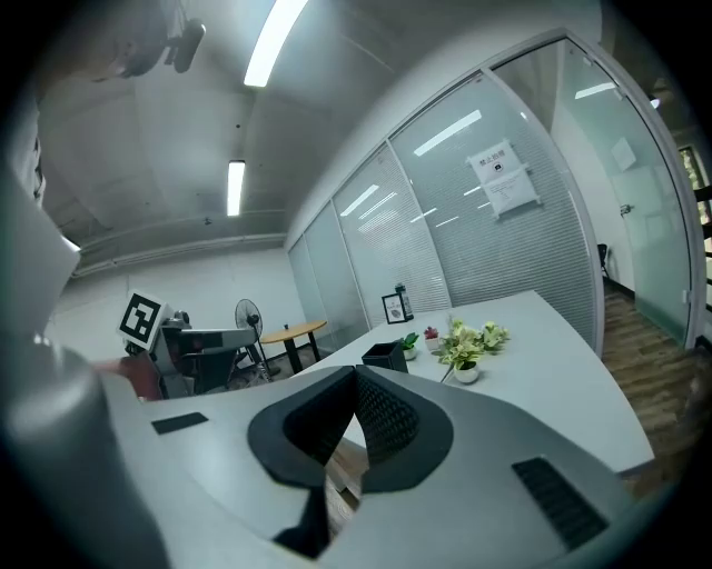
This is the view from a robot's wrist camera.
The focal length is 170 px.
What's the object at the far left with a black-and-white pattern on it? It's a white panel or box face carrying a black-and-white square fiducial marker.
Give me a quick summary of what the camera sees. A fisheye view past a gripper's dark fingers shows an office with a white table holding small potted plants, a black box and a frame, with glass partitions on the right and a fan and small wooden-topped table further back.
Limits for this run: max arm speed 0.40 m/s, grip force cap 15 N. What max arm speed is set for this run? 0.40 m/s
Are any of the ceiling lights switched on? Yes, the long strip lights on the ceiling are lit.
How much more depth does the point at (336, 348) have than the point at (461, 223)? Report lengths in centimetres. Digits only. 184.6
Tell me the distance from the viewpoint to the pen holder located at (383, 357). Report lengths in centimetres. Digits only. 40.2
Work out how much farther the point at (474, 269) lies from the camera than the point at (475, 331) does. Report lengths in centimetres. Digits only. 66.2
